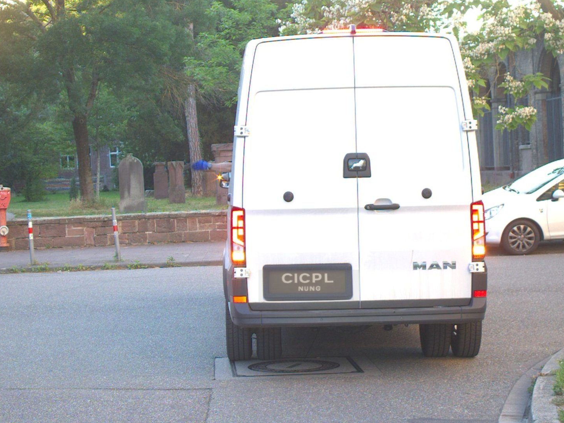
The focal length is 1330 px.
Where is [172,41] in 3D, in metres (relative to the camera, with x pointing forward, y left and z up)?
(40.98, 3.38, 5.19)

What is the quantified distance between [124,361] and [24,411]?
222 cm

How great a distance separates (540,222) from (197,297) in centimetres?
785

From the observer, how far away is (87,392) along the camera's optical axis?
31.0 ft

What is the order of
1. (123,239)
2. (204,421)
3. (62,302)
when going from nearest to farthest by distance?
(204,421), (62,302), (123,239)

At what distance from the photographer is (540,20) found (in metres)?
22.9

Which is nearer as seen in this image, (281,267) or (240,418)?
(240,418)

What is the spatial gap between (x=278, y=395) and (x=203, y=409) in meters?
0.75

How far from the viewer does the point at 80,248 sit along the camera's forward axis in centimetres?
2566

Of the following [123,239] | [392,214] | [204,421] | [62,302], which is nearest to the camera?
[204,421]

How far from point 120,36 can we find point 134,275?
21956 millimetres

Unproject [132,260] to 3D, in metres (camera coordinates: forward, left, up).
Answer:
(23.21, 2.61, -0.85)

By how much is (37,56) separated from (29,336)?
30204mm

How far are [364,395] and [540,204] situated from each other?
44.3ft

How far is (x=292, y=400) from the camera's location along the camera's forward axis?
9161 mm

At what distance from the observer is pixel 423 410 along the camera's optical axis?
879 centimetres

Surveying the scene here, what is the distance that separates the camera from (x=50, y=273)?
21.9 meters

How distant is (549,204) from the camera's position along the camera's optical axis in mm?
22195

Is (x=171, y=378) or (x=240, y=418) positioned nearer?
(x=240, y=418)

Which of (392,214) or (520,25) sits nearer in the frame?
(392,214)

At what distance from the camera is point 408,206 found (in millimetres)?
9733

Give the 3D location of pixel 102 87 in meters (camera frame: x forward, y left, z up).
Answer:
(49.30, 6.67, 4.58)

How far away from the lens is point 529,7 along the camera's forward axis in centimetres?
2290
